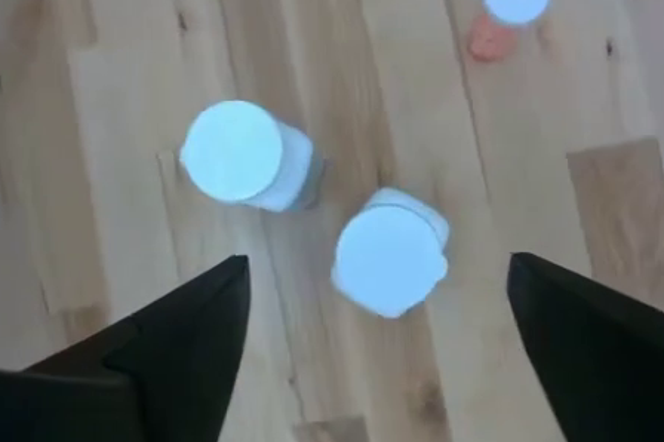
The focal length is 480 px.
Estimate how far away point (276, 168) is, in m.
0.181
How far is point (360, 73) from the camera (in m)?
0.263
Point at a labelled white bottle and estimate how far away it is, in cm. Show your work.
Pixel: (249, 159)
Opposite edges: (236, 204), (271, 114)
Apparent size = √((271 - 236)² + (204 - 114)²) = 97 px
Actual size ≈ 3.7 cm
Distance = focal length × actual size / apparent size = 480 × 3.7 / 97 = 18.3 cm
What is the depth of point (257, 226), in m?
0.266
